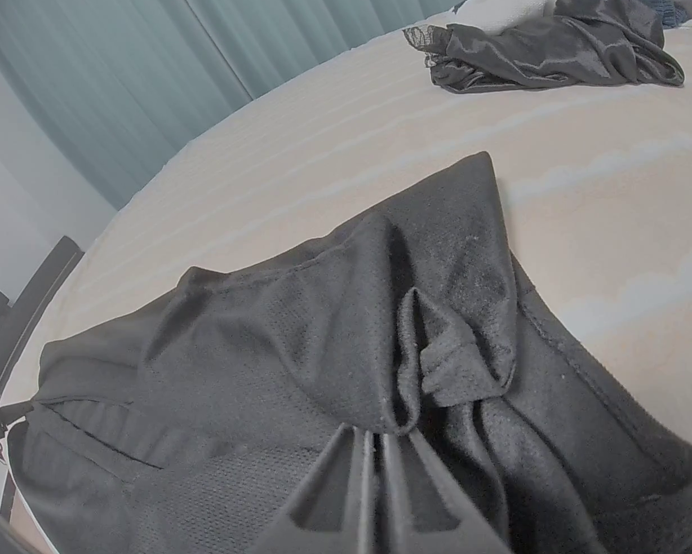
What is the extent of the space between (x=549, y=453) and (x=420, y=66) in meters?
0.465

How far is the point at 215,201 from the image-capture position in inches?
13.94

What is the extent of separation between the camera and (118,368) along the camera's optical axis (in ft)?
0.657

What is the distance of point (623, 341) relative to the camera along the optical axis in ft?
0.234

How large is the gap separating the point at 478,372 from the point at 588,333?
0.043 m

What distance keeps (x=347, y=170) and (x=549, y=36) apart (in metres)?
0.214

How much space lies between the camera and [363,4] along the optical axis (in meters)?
1.063

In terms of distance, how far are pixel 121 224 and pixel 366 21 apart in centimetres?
136.1

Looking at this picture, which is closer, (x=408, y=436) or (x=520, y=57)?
(x=408, y=436)

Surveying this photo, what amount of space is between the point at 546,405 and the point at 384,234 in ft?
0.287

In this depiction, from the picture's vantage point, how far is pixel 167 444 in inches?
5.43

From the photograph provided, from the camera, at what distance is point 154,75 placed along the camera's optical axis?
1328 millimetres

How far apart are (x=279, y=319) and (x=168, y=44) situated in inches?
76.13

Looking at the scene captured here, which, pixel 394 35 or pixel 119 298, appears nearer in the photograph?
pixel 119 298

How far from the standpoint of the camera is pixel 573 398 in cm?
6.9

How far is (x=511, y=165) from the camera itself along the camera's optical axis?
147 millimetres

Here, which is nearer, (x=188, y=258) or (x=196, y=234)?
(x=188, y=258)

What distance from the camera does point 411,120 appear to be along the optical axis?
24.3 cm

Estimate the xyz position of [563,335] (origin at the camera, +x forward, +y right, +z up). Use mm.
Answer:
(82, 72, -20)

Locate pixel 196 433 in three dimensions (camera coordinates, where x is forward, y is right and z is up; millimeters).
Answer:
(132, -77, -79)

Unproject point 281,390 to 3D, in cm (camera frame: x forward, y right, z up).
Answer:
(11.6, -2.7, -4.7)

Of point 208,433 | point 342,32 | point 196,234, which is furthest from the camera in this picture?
point 342,32

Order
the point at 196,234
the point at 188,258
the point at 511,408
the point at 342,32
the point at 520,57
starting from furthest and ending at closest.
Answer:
the point at 342,32 > the point at 196,234 > the point at 188,258 > the point at 520,57 > the point at 511,408
